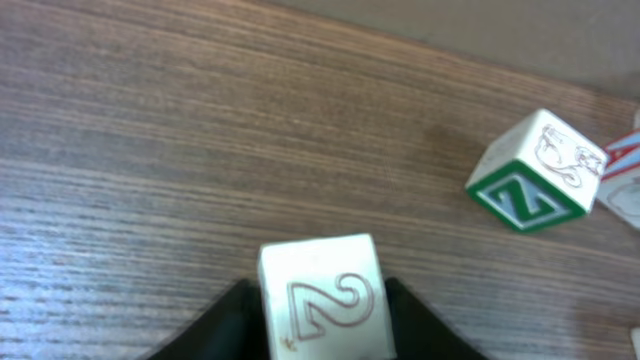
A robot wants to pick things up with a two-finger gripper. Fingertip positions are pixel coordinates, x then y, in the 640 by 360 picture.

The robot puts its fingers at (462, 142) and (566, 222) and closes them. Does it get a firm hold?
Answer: Yes

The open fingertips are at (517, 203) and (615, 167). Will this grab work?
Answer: No

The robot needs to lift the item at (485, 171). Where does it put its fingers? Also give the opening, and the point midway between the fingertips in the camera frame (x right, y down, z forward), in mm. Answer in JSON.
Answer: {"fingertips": [[468, 117], [556, 260]], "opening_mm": 67, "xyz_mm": [79, 1, 135]}

